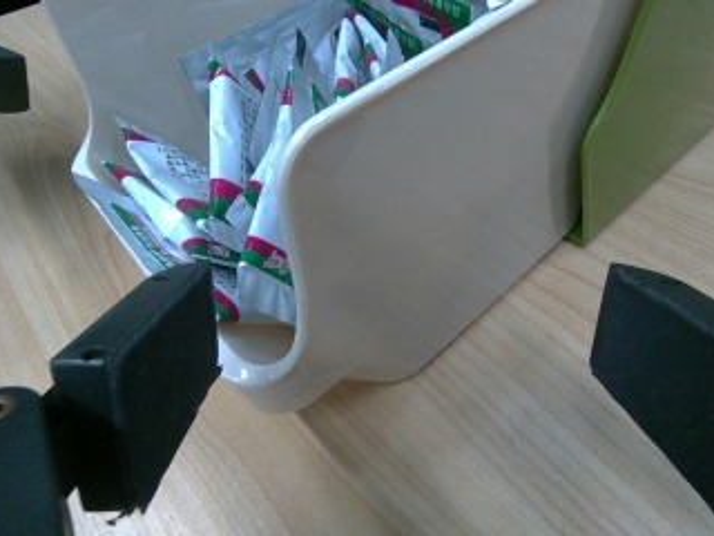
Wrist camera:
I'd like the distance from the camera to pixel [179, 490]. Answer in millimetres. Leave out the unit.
150
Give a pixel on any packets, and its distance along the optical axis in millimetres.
[239, 144], 146mm
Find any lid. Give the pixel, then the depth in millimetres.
no lid in view
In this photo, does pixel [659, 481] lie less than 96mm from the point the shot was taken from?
nope
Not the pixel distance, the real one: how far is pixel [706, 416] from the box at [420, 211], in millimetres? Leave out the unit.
62
